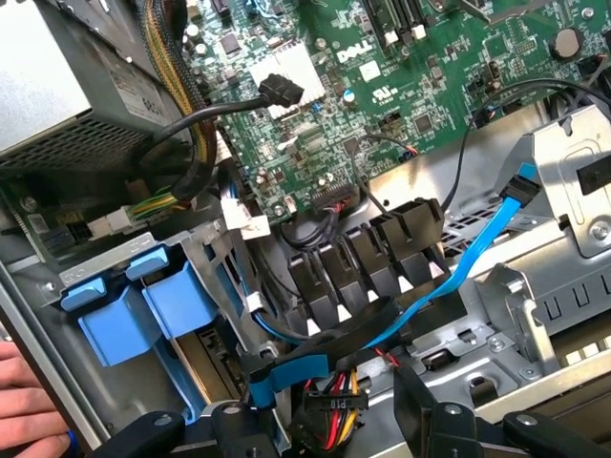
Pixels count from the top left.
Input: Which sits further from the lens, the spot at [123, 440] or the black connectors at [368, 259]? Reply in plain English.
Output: Between the black connectors at [368, 259] and the spot at [123, 440], the more distant from the lens is the black connectors at [368, 259].
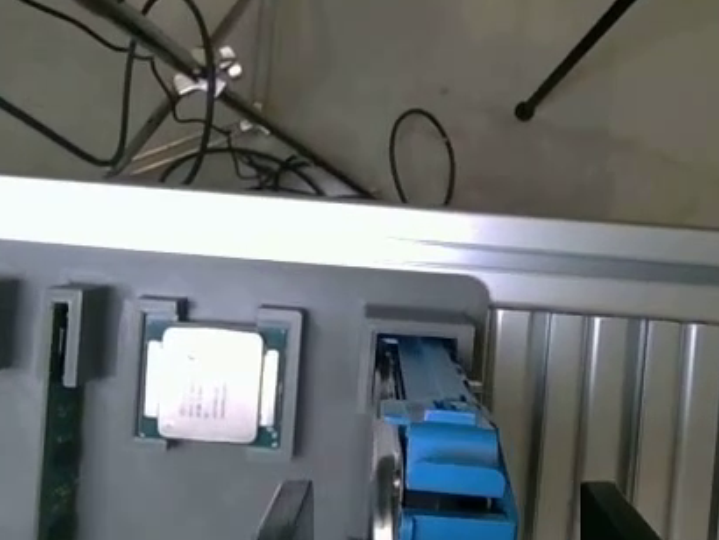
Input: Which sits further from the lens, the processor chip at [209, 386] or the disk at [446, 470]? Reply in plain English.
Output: Between the disk at [446, 470] and the processor chip at [209, 386], the more distant from the lens is the processor chip.
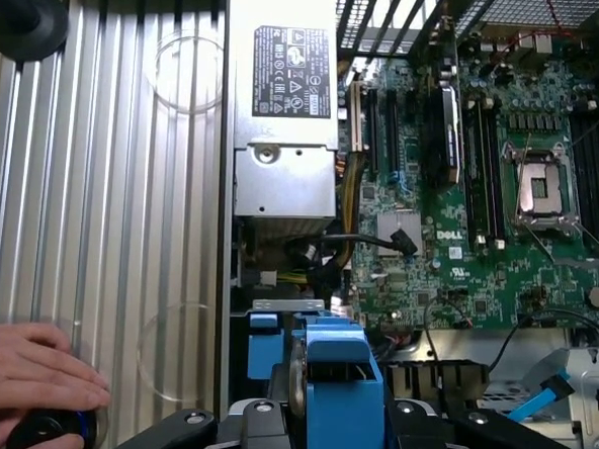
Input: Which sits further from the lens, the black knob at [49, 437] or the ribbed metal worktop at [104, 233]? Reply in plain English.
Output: Between the ribbed metal worktop at [104, 233] and the black knob at [49, 437], the more distant from the lens is the ribbed metal worktop.
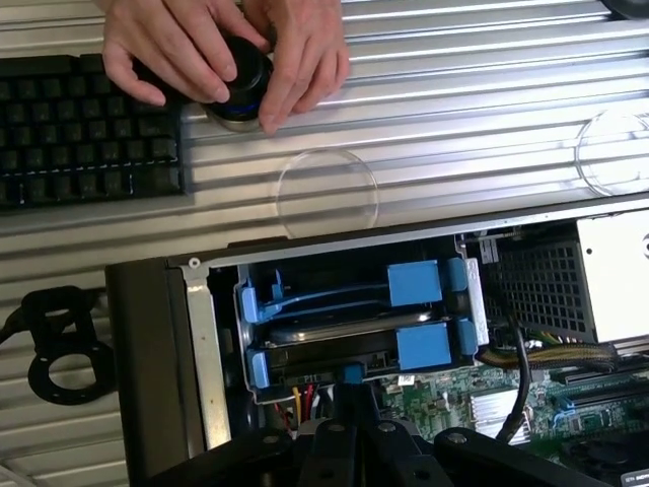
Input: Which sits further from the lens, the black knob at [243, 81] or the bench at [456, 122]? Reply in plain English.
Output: Between the bench at [456, 122] and the black knob at [243, 81], the more distant from the lens is the bench.
